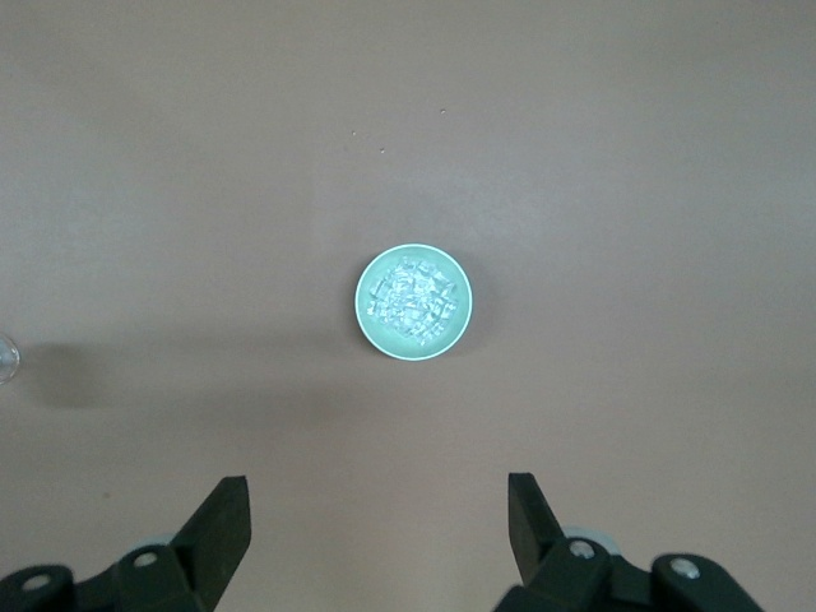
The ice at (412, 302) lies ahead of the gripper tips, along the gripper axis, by 44 cm.
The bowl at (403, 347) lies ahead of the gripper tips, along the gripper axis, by 43 cm.
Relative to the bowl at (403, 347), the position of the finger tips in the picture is lower.
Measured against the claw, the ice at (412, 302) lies right.
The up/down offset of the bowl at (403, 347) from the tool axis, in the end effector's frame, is 4 cm down.
